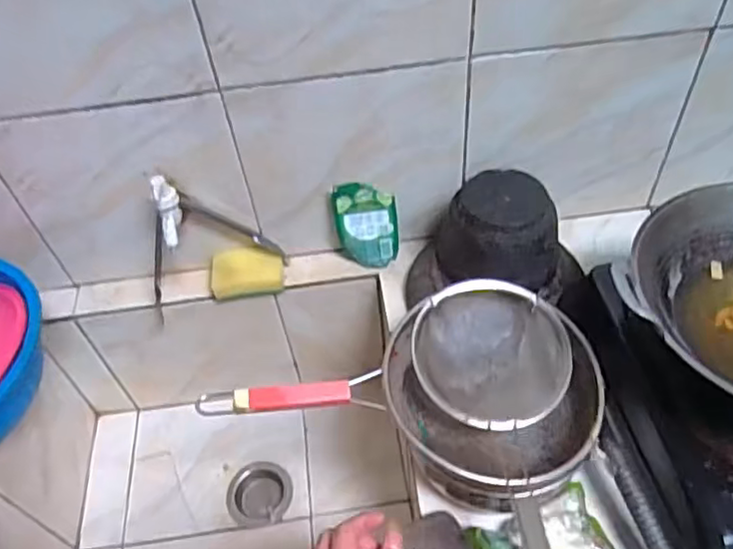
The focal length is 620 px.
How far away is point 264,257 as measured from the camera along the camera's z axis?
92.2cm

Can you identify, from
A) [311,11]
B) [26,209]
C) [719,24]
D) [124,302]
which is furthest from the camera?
[124,302]

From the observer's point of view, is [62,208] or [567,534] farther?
[62,208]

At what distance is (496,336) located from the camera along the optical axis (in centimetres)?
69.0

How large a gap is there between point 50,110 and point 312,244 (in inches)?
15.36

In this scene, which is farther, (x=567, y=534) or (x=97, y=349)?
(x=97, y=349)

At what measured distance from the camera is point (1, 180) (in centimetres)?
79.2

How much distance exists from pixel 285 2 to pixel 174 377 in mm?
655

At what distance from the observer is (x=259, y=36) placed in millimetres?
697

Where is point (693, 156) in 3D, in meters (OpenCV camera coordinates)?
(0.489, -0.177, 0.923)

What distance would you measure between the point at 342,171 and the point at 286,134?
9.5 cm

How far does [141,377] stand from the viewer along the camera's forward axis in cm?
104.1

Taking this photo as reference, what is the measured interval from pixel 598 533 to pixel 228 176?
62.2 centimetres

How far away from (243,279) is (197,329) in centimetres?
13.7

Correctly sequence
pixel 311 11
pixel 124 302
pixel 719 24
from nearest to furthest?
pixel 311 11 → pixel 719 24 → pixel 124 302

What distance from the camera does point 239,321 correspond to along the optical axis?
1.011 m

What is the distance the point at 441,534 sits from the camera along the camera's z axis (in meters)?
0.657

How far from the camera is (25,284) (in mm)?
805

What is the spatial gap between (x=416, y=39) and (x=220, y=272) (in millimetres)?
437

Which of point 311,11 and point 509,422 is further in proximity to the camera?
point 311,11

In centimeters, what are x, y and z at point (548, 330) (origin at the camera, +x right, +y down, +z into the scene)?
(20.0, 6.2, 67.8)

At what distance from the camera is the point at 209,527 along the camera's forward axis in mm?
980

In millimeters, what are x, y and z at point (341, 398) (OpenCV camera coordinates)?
(-26, 125, 622)
